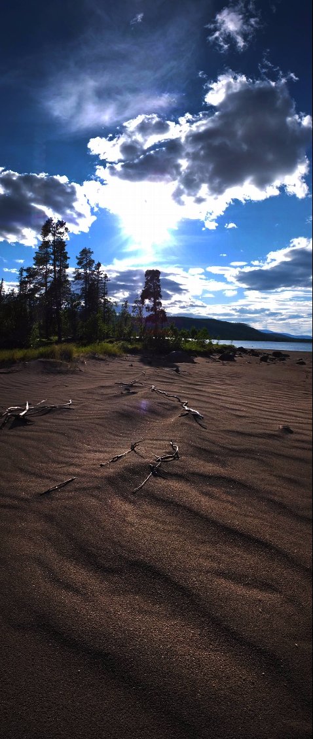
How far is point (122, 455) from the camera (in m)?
2.764
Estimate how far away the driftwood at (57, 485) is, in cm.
225.6
